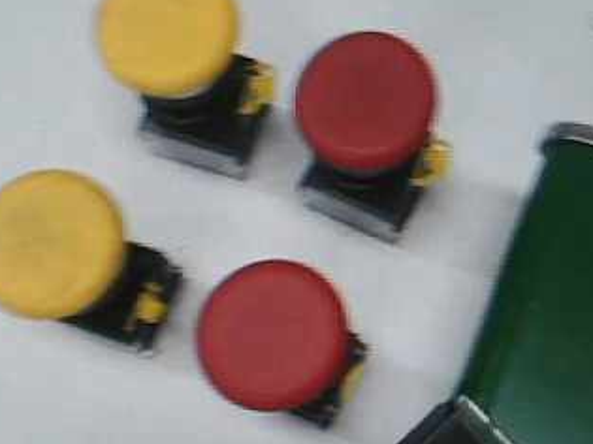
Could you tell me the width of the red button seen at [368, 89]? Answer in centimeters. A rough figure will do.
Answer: About 4 cm
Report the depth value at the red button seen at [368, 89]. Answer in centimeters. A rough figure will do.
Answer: About 24 cm
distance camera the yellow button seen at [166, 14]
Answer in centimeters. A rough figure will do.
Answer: About 24 cm
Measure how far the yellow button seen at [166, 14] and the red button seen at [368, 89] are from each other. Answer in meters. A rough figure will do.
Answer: About 0.06 m
